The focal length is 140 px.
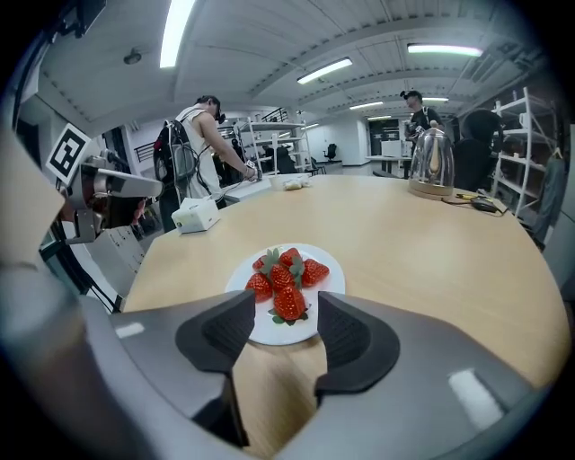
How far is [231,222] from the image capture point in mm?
406

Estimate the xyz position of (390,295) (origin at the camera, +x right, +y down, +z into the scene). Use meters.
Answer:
(0.114, 0.078, 0.122)

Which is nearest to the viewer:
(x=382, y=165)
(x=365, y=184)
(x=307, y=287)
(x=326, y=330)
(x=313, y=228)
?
(x=326, y=330)

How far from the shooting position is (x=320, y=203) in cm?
40.8

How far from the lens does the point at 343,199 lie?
0.397 meters

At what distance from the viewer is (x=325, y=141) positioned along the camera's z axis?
5.412m

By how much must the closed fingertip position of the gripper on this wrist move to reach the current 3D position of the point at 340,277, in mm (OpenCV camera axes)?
(69, 8, 43)

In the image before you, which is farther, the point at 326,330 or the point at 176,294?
the point at 176,294

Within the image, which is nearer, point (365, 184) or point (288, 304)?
point (288, 304)

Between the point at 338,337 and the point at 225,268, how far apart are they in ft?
0.674

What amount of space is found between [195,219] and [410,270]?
1.652ft

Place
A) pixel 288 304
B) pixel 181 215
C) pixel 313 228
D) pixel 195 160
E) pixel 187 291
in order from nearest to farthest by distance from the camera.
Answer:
pixel 288 304, pixel 187 291, pixel 313 228, pixel 181 215, pixel 195 160

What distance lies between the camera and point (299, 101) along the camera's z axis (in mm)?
3552

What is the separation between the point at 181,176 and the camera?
68.6 cm

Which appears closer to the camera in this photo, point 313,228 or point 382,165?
point 313,228

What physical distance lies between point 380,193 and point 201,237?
22.49 inches

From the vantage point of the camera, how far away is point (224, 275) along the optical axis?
20.3 centimetres

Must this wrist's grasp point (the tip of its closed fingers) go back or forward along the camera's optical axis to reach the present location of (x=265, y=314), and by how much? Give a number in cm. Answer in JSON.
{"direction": "forward", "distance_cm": 2.5}

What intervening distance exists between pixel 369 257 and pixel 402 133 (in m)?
6.638

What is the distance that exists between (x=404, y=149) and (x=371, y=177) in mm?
1844

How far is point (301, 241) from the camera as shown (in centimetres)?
25.2

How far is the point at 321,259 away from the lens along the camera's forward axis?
7.25 inches

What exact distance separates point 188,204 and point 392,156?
8.397ft

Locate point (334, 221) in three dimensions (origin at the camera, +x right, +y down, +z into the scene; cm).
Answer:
(10.2, -0.9, 29.3)

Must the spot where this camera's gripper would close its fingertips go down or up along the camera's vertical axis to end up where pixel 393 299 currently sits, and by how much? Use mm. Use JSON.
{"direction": "down", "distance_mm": 28}

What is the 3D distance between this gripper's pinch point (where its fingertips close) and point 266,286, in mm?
41

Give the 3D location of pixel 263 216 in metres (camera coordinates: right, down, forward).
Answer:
(-0.075, -0.029, 0.401)
